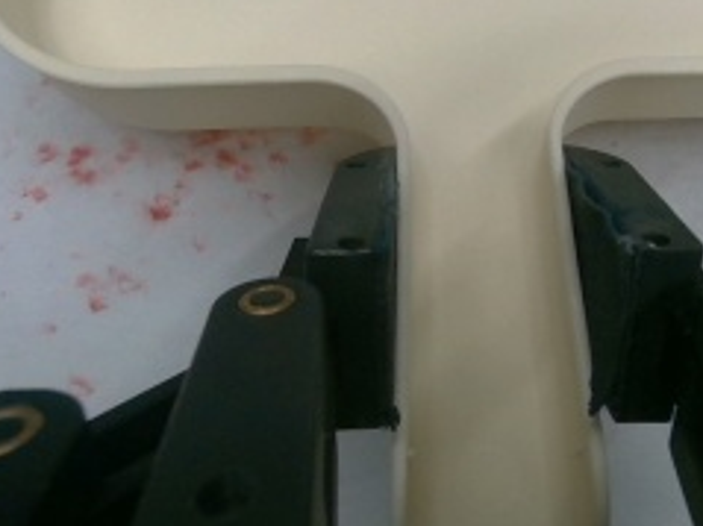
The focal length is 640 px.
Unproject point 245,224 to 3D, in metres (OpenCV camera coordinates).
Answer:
(-0.021, -0.008, 0.132)

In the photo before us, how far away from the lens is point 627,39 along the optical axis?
0.367ft

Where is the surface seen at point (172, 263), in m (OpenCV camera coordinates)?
(-0.035, 0.000, 0.132)

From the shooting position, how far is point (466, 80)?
11.4 centimetres

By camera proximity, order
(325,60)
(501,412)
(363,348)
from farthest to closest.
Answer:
(325,60)
(501,412)
(363,348)

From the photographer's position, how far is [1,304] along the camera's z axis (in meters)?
0.136

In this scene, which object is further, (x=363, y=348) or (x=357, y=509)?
(x=357, y=509)

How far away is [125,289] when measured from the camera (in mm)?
132

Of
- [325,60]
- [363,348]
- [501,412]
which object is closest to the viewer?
[363,348]

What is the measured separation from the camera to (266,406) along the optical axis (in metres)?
0.057

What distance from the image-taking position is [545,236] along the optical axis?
102mm

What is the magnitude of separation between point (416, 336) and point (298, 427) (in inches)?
2.01

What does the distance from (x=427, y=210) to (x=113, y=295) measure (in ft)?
0.215

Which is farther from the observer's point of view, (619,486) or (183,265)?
(183,265)

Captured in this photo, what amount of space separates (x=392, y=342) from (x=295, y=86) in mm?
43

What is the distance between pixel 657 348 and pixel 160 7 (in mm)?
108

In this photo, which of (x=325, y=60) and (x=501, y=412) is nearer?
(x=501, y=412)

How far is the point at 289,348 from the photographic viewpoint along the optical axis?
0.208 feet

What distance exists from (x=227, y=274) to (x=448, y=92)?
0.055 meters

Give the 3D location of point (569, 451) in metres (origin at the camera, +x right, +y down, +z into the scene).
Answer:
(0.034, 0.029, 0.096)

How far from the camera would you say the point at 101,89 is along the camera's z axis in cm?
10.3

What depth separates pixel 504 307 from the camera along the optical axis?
0.338 feet

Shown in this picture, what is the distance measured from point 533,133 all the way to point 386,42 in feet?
0.108
